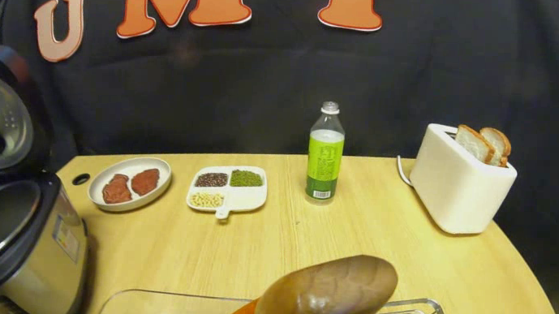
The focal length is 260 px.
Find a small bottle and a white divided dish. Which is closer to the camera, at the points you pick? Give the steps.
Small bottle: pixel (326, 131), depth ≈ 44.3 cm
White divided dish: pixel (242, 198), depth ≈ 51.2 cm
Compare the depths: 44.3 < 51.2
Closer to the camera: small bottle
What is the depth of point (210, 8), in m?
0.47
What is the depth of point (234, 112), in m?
0.66
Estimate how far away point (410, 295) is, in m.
0.31
